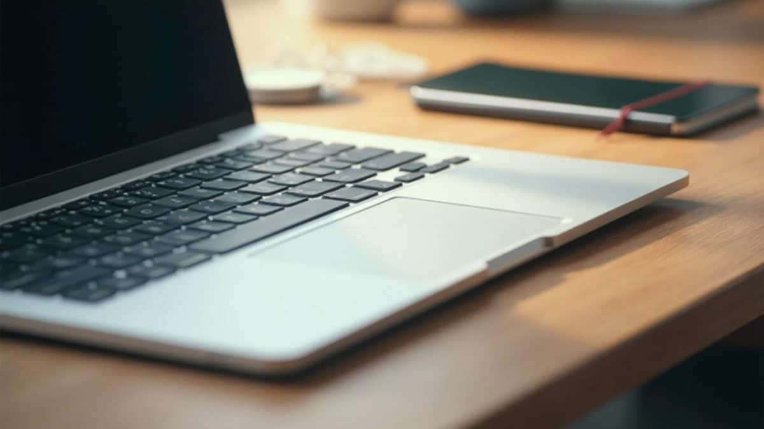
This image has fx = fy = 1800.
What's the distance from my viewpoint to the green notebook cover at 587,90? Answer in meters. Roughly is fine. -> Approximately 1.03 meters.
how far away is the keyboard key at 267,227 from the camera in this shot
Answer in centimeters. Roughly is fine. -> Estimated at 77 centimeters.
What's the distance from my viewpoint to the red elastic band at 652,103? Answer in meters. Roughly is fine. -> The red elastic band at 652,103 sits about 0.99 meters away.
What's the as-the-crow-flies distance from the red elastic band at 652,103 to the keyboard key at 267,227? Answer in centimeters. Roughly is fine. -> Around 31 centimeters, point to point.
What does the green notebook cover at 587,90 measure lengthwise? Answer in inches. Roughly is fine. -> About 8 inches.
